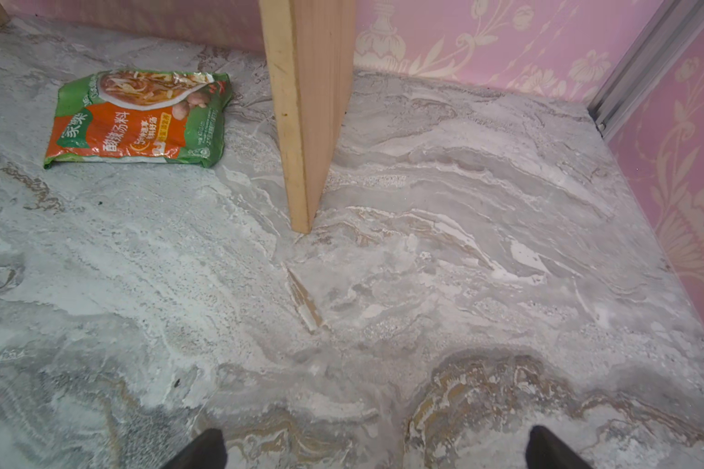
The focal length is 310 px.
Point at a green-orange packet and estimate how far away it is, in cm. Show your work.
Pixel: (140, 119)
Endpoints: (54, 118), (223, 117)
Apparent size = sqrt((223 - 54)^2 + (118 - 117)^2) = 169 px
Physical size ≈ 14.3 cm
Depth = focal length * physical size / apparent size = 310 * 14.3 / 169 = 26.2 cm
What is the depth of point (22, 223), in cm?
22.2
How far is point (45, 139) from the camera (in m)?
0.264
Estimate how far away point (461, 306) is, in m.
0.232
